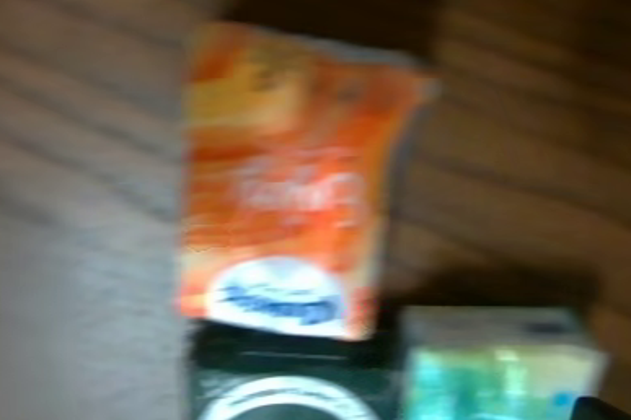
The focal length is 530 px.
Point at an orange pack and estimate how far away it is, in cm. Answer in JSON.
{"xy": [305, 103], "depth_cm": 11.4}
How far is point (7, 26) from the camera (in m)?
0.136
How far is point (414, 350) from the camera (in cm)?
14.8
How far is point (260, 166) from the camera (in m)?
0.120
